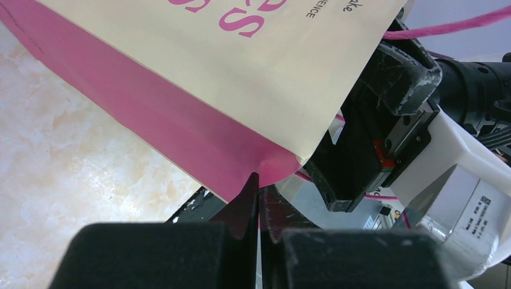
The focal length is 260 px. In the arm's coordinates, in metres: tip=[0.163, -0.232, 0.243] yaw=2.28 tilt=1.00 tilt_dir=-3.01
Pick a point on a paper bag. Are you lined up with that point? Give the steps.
Paper bag: pixel (224, 76)
Where the gripper would land, going straight down: (139, 147)
Offset right in the image ≈ -0.034 m, after correcting for the viewing angle (in raw pixels, the point is right of the landing spot)
Offset up in the image ≈ 0.051 m
Image right, in the arm's axes = (cos(yaw), sin(yaw)) = (cos(2.28), sin(2.28)) = (-0.651, 0.759)
Image up, in the arm's axes = (-sin(yaw), cos(yaw)) = (-0.759, -0.651)
Move = offset right × image right + offset up × image up = -0.034 × (-0.651, 0.759) + 0.051 × (-0.759, -0.651) = (-0.017, -0.059) m
New position = tip + move = (0.163, -0.232) + (-0.017, -0.059) = (0.146, -0.291) m
Length of the move = √((-0.017)² + (-0.059)²) = 0.061 m
Lined up (within 0.02 m)? 0.061 ≥ 0.02, so no
